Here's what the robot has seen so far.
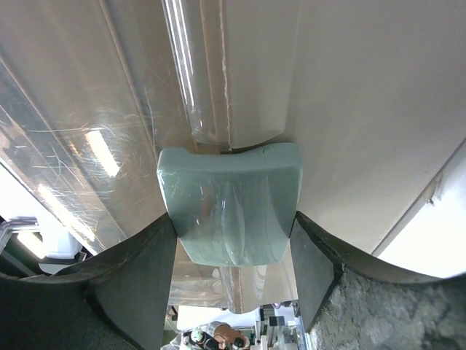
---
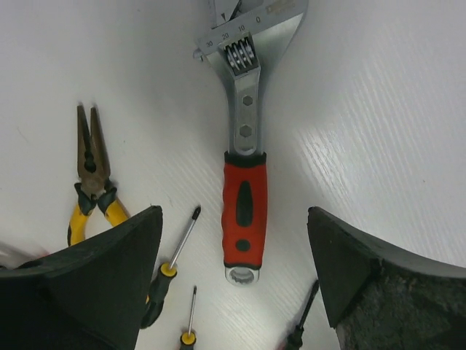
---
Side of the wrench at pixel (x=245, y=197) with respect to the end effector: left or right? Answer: It's right for the wrench at pixel (x=245, y=197).
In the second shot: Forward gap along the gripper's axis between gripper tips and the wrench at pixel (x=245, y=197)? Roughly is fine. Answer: 0.04 m from the fingertips.
